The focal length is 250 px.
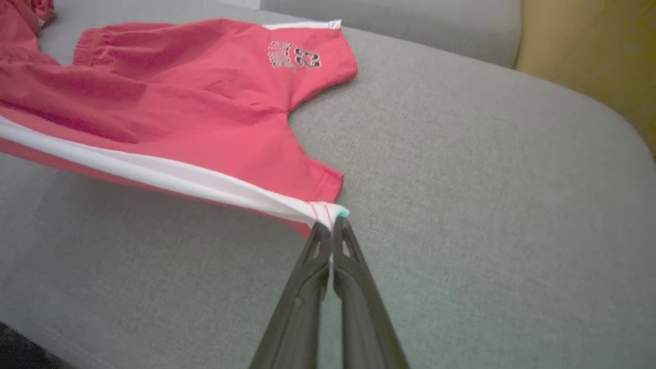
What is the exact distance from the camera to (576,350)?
184mm

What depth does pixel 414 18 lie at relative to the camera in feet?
1.545

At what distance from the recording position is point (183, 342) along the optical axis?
7.27 inches

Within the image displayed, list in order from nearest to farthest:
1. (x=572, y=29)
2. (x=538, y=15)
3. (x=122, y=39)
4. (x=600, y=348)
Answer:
(x=600, y=348)
(x=122, y=39)
(x=572, y=29)
(x=538, y=15)

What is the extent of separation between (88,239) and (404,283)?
0.880 feet

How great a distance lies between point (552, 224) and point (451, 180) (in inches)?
3.94

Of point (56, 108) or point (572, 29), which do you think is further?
point (572, 29)

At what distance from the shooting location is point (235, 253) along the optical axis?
0.672 feet

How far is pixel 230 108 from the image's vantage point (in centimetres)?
24.9

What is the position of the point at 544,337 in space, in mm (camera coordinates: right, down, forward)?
(167, 102, 187)

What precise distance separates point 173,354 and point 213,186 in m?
0.132

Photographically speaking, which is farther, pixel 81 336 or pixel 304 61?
pixel 304 61

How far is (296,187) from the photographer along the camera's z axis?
8.14 inches

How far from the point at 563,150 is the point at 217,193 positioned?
35.6 centimetres

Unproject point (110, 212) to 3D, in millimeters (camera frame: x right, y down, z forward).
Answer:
(-192, 7, 217)

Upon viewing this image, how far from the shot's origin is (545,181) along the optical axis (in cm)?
24.9

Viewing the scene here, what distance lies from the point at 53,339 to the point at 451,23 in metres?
0.693

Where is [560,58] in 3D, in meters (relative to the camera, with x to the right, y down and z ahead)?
(0.388, -0.244, 0.399)

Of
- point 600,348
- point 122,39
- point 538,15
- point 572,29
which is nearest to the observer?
point 600,348

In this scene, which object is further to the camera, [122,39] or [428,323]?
[122,39]

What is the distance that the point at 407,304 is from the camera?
0.634 ft

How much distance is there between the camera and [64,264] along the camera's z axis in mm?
203

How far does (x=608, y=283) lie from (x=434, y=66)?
0.977ft
